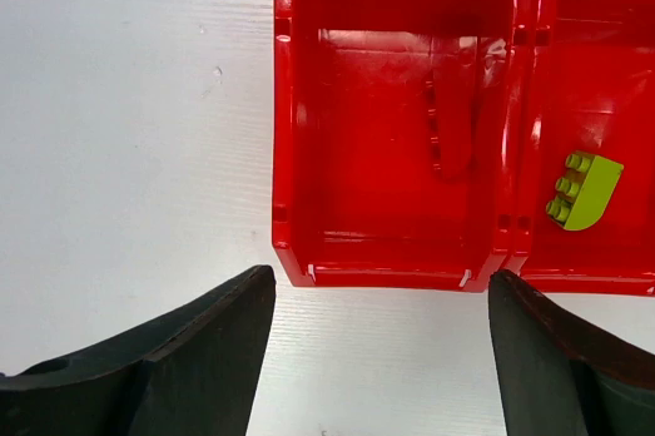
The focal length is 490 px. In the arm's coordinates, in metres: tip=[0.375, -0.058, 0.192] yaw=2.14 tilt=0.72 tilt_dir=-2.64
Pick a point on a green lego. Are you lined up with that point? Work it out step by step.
Green lego: at (585, 188)
Where the gripper would land if lowered straight down: (372, 205)
Offset right in the image ≈ 0.124 m
Offset up in the image ≈ 0.014 m
Image right, in the arm's axes = (cos(yaw), sin(yaw)) = (cos(2.14), sin(2.14)) = (-0.539, 0.842)
Image up, in the arm's axes = (-sin(yaw), cos(yaw)) = (-0.842, -0.539)
Move = offset right × image right + offset up × image up = 0.124 × (-0.539, 0.842) + 0.014 × (-0.842, -0.539) = (-0.079, 0.097) m
Goal = tip + move = (0.375, -0.058) + (-0.079, 0.097) = (0.296, 0.039) m
Length of the move = √((-0.079)² + 0.097²) = 0.125 m
Lined up (within 0.02 m)? 0.125 ≥ 0.02, so no
